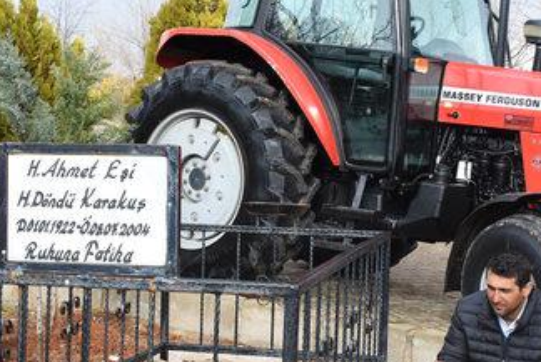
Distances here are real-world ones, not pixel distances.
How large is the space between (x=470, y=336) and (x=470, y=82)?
1.88 meters

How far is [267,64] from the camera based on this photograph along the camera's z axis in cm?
584

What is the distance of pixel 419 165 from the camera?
18.1 feet

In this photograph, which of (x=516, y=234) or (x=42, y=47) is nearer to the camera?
(x=516, y=234)

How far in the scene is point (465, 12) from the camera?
18.8 ft

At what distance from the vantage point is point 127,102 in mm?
15363

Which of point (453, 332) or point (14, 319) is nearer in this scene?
point (453, 332)

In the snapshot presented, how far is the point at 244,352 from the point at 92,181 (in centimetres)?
160

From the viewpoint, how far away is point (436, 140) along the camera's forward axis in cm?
547

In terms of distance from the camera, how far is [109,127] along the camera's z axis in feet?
37.1

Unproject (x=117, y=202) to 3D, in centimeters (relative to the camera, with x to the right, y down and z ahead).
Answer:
(-44, 6, 258)

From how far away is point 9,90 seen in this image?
11230mm

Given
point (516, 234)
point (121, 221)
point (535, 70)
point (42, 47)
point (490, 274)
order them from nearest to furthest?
point (121, 221) → point (490, 274) → point (516, 234) → point (535, 70) → point (42, 47)

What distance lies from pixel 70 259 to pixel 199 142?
128 inches

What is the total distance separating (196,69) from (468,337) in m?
2.69

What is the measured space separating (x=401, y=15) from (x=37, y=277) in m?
3.35

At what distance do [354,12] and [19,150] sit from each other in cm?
329

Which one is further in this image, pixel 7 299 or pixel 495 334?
pixel 7 299

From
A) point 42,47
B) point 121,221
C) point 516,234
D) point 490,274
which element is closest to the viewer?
point 121,221

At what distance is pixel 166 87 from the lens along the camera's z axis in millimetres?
5876

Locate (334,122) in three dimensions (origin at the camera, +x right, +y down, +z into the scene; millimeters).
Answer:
(409, -371, 5547)

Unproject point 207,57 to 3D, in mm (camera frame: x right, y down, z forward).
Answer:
(-454, -904, 6481)

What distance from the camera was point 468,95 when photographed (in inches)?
208
